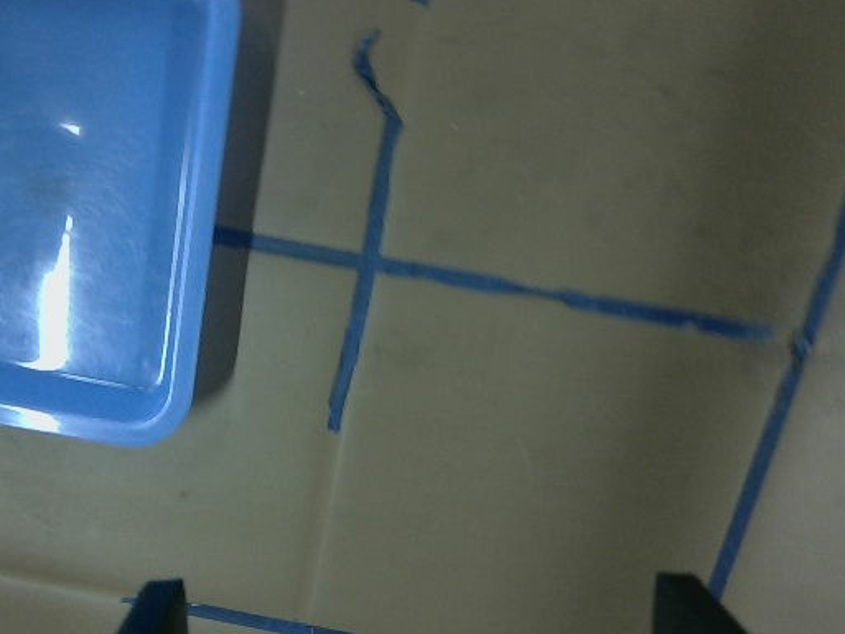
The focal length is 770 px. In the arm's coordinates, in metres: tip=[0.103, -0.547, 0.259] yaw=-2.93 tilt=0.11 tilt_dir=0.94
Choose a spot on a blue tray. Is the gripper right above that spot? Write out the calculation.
Blue tray: pixel (56, 55)
Going straight down, the gripper lands at: (420, 332)
Offset right in the picture ≈ -0.187 m
Offset up in the picture ≈ 0.153 m
Picture right, in the arm's axes = (cos(yaw), sin(yaw)) = (cos(-2.93), sin(-2.93)) = (-0.978, -0.210)
Picture up, in the arm's axes = (-sin(yaw), cos(yaw)) = (0.210, -0.978)
Move = offset right · picture right + offset up · picture up = -0.187 · (-0.978, -0.210) + 0.153 · (0.210, -0.978) = (0.215, -0.110) m
Target = tip + move = (0.103, -0.547) + (0.215, -0.110) = (0.318, -0.657) m
Distance to move = √(0.215² + (-0.110)²) = 0.242 m
Lined up (within 0.02 m)? 0.242 ≥ 0.02, so no
